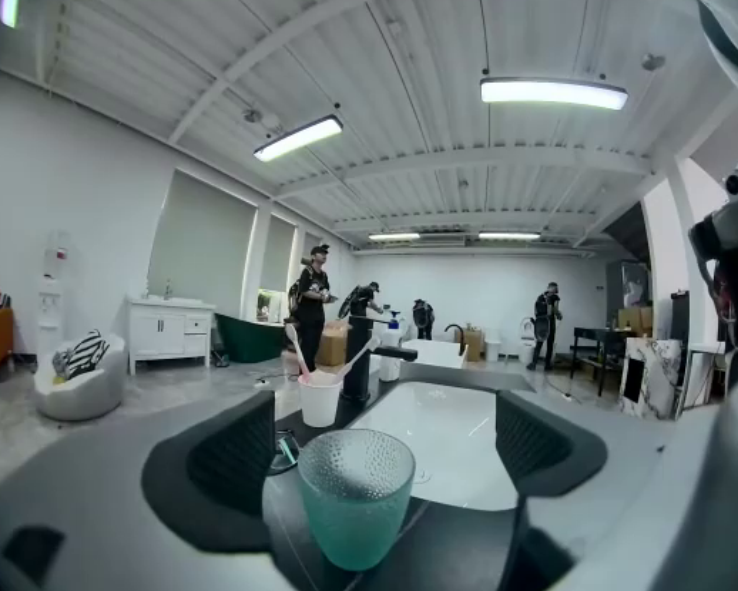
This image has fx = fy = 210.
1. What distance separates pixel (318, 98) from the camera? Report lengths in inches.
64.9 in
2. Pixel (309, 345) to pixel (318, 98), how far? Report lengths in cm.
273.0 cm
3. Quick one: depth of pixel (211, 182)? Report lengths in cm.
262.1 cm
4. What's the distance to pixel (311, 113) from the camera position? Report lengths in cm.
184.0 cm
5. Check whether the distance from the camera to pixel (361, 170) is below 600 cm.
yes
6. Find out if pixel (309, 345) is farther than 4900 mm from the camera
no
